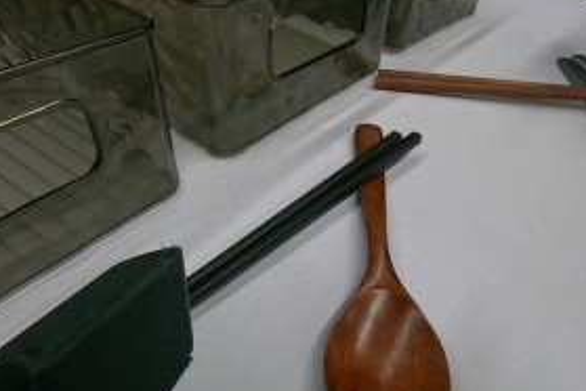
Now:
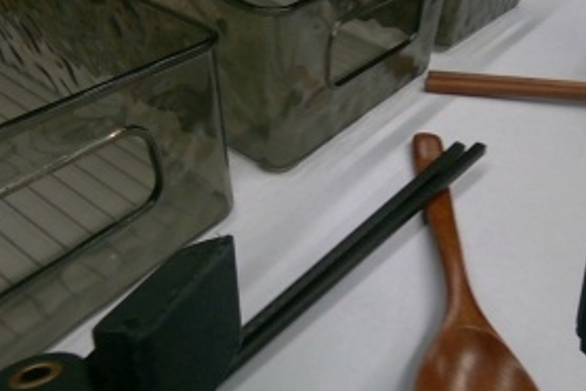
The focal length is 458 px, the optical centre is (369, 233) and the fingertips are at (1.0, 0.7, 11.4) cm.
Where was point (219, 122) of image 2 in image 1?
[160, 103]
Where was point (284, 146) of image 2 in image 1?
[232, 133]
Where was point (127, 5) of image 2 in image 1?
out of view
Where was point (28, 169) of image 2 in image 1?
out of view
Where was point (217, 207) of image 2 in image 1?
[163, 184]
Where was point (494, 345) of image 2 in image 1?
[405, 305]
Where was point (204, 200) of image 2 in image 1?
[150, 178]
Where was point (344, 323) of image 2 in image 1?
[272, 287]
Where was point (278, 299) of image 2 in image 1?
[210, 263]
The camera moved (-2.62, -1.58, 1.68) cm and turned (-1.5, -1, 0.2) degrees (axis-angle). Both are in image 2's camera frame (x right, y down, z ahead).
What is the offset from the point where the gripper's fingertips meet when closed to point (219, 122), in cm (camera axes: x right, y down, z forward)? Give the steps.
Same point in image 1: (160, 103)
Lens distortion: small
Corrected for the turn = (160, 103) rotated by (1.5, 1, -0.2) degrees = (168, 92)
Parallax in x = 168 - 219 = -51 px
Pixels from centre = 168 - 369 = -201 px
Depth = (focal length * move right - pixels from centre * move ahead) / parallax = (458 * (-2.62) - (-201) * 1.68) / (-51) = (-1199.96 - (-337.68)) / (-51) = -862.28 / (-51) = 16.9 cm
Right of the camera = (x - centre x) * depth / focal length = (219 - 369) * 16.9 / 458 = -5.5 cm
Down from the camera = (y - centre y) * depth / focal length = (122 - 233) * 16.9 / 458 = -4.1 cm
From the fingertips = (right, down, depth) - fingertips = (-5.5, -4.1, 16.9) - (1.0, 0.7, 11.4) = (-6.5, -4.8, 5.5) cm
Would the fingertips close on that exact spot? no
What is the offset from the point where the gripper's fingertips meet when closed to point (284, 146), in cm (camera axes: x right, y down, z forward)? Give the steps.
Same point in image 1: (232, 133)
Lens distortion: small
Corrected for the turn = (232, 133) rotated by (1.5, 1, -0.2) degrees = (239, 121)
Parallax in x = 239 - 284 = -45 px
Pixels from centre = 239 - 369 = -130 px
Depth = (focal length * move right - pixels from centre * move ahead) / parallax = (458 * (-2.62) - (-130) * 1.68) / (-45) = (-1199.96 - (-218.4)) / (-45) = -981.56 / (-45) = 21.8 cm
Right of the camera = (x - centre x) * depth / focal length = (284 - 369) * 21.8 / 458 = -4.0 cm
Down from the camera = (y - centre y) * depth / focal length = (146 - 233) * 21.8 / 458 = -4.1 cm
From the fingertips = (right, down, depth) - fingertips = (-4.0, -4.1, 21.8) - (1.0, 0.7, 11.4) = (-5.0, -4.8, 10.4) cm
Would the fingertips close on that exact spot? no
